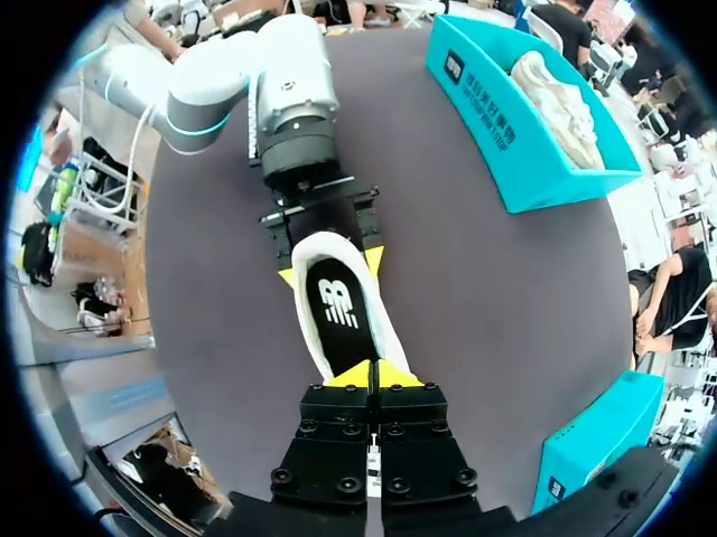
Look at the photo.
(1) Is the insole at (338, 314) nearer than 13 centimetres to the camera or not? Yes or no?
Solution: No.
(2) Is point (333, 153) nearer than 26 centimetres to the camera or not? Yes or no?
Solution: Yes.
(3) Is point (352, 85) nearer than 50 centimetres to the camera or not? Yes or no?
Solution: Yes.
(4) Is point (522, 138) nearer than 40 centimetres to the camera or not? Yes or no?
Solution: Yes.
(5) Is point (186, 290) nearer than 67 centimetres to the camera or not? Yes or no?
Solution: Yes.
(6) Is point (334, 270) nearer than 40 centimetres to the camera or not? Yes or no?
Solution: Yes.
